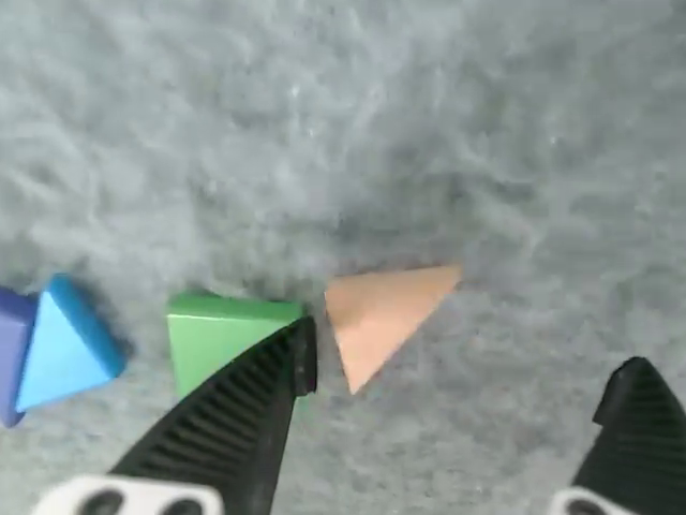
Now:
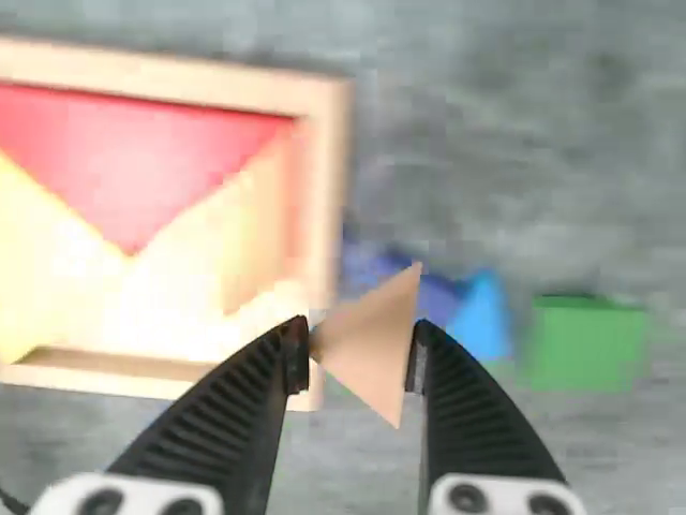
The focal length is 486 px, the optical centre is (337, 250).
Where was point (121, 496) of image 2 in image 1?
on the gripper
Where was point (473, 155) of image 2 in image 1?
out of view
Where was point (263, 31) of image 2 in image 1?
out of view
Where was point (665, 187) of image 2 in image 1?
[204, 173]
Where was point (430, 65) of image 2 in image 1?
out of view
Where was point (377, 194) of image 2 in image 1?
out of view
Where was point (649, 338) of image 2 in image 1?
hidden
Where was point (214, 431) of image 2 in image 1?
on the gripper
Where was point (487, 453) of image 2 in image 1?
on the gripper
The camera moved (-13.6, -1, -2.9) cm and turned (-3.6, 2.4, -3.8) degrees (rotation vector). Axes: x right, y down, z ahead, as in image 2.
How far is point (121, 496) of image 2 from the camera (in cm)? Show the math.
Match in image 1: it moves with the camera, so can't triangulate
Depth by eye ≈ 7.2 cm
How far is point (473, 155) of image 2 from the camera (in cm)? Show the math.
Match in image 1: out of view, so can't triangulate
Depth by eye ≈ 14.6 cm
